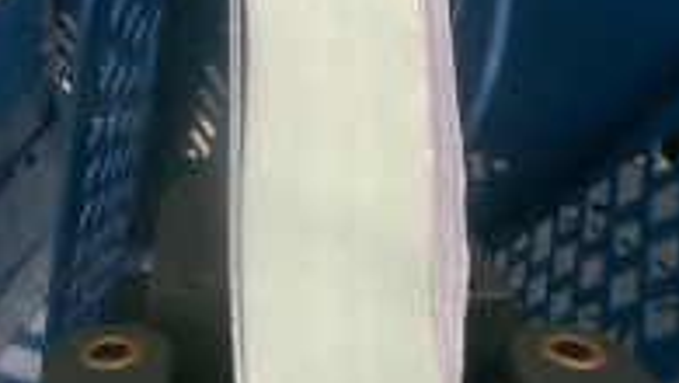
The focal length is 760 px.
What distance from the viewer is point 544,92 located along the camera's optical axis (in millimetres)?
276

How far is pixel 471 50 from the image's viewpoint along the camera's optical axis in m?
0.176

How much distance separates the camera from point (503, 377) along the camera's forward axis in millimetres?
78

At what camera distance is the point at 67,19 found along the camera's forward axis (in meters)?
0.291

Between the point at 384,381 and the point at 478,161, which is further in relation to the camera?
the point at 478,161

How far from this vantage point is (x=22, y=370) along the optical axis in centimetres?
35.6

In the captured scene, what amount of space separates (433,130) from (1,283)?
0.301m

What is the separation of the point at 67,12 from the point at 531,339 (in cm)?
26.1

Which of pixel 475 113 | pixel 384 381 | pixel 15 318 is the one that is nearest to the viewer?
pixel 384 381

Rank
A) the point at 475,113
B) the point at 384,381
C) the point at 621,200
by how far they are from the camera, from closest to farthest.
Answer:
the point at 384,381 → the point at 475,113 → the point at 621,200

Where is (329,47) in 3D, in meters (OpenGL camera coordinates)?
(-0.001, 0.016, -0.086)

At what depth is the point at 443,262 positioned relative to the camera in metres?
0.080

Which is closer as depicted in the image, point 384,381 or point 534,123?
point 384,381

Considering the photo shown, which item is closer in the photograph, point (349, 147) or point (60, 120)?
point (349, 147)

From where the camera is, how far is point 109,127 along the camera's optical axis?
0.205m

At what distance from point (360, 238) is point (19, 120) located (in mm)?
246

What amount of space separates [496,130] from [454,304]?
23.2 centimetres

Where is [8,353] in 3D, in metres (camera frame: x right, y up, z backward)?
(-0.164, -0.081, -0.357)

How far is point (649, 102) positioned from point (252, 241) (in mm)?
218

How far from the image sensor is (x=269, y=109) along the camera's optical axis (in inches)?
3.24

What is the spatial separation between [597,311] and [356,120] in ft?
0.650

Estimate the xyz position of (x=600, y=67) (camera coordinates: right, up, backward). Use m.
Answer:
(0.083, 0.040, -0.259)

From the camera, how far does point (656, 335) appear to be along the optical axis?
221mm
